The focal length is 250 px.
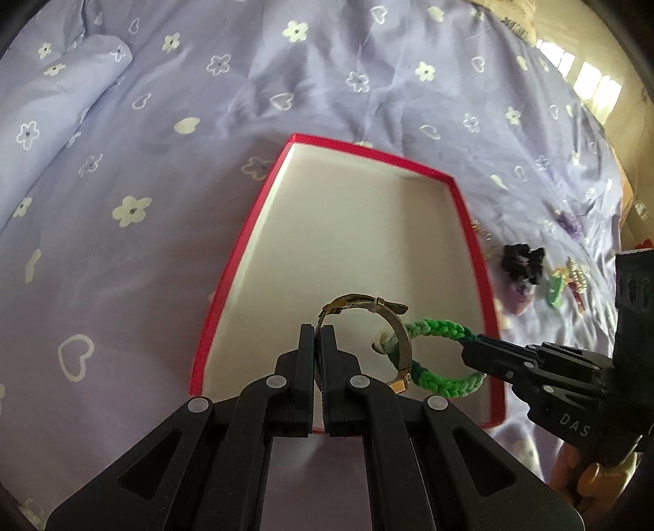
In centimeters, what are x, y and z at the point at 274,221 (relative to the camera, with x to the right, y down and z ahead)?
(-3.7, -4.3, 22.2)

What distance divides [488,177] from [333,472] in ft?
1.44

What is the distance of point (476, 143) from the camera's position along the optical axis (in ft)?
1.19

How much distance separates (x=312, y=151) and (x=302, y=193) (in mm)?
75

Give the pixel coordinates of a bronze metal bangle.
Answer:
(403,333)

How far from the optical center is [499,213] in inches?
11.29

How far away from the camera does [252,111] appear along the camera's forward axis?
30.3cm

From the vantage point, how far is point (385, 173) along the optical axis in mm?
289

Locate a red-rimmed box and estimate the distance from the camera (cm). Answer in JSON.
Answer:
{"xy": [474, 253], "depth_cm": 21.3}

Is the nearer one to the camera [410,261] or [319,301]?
[319,301]

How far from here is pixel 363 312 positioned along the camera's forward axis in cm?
18.5

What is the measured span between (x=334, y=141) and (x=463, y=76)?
0.37 m

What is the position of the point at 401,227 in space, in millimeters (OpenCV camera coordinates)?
(88, -42, 245)

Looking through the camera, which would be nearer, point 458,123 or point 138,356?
point 138,356

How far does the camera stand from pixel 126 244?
176 mm

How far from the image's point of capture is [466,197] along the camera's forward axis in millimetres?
295

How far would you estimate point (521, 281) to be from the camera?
0.21m

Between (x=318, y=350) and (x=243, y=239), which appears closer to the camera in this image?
(x=318, y=350)

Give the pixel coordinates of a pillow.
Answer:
(53,106)

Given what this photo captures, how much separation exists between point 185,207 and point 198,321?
114 mm
